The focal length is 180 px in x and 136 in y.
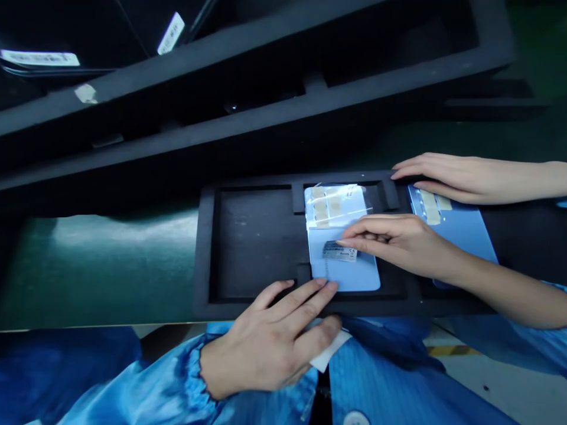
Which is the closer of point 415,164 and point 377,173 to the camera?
point 415,164

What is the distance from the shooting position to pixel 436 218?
220 mm

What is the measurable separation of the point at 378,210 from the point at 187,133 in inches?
9.38

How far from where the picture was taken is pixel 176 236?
10.77 inches

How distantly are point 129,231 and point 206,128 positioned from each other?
255 mm

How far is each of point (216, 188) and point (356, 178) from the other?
188mm

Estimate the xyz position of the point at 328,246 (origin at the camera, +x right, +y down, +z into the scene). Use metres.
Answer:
(0.052, 0.051, 0.207)

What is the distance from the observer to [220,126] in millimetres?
138

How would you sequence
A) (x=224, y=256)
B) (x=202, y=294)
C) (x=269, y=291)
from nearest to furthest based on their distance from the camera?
(x=269, y=291) → (x=202, y=294) → (x=224, y=256)

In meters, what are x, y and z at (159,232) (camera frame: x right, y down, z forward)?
(-0.182, 0.039, 0.279)

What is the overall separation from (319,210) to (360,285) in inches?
4.98

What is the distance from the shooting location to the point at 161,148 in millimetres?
144

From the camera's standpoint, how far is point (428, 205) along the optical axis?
0.737ft

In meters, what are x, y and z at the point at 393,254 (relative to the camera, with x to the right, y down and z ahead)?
(0.105, 0.053, 0.172)

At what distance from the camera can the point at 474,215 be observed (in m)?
0.218

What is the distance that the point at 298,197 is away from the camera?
23.5 centimetres

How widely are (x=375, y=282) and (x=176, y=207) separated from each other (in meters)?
0.309

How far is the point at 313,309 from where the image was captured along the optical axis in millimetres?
180

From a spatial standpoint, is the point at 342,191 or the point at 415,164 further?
the point at 342,191

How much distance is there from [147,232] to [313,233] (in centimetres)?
24.4

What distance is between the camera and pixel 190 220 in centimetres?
27.7

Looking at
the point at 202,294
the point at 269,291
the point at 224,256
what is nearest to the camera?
the point at 269,291
